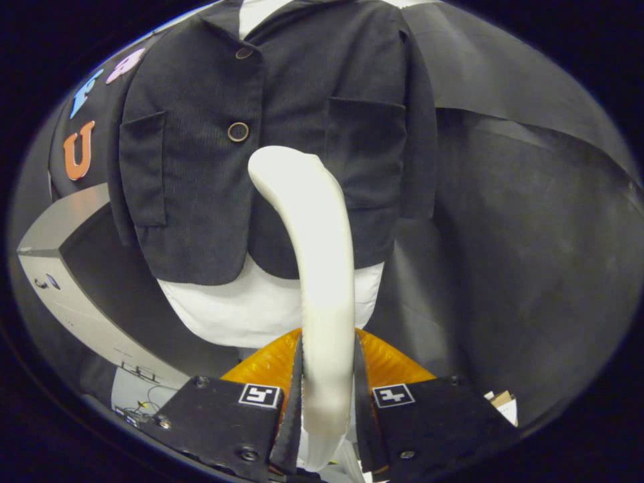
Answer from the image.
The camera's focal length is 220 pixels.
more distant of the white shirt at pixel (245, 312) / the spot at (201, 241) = The white shirt at pixel (245, 312)
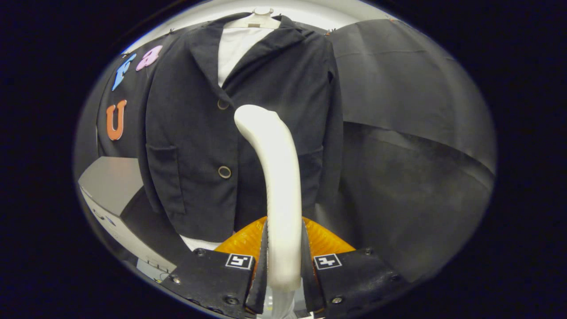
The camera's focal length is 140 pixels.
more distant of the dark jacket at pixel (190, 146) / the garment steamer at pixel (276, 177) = The dark jacket
